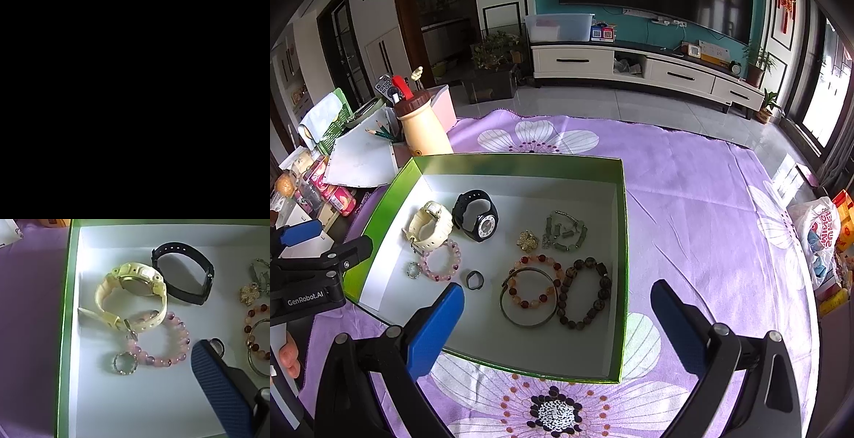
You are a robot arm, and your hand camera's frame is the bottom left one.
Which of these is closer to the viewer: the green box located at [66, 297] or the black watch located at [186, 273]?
Closer: the green box
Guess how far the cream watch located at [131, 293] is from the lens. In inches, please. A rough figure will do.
It's roughly 10 inches from the lens.
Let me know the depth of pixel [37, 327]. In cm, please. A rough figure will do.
23 centimetres from the camera.
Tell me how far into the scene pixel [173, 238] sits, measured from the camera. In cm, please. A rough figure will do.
The camera is 26 centimetres from pixel [173, 238].
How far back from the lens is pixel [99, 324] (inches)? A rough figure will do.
About 9 inches from the camera.
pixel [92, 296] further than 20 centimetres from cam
yes
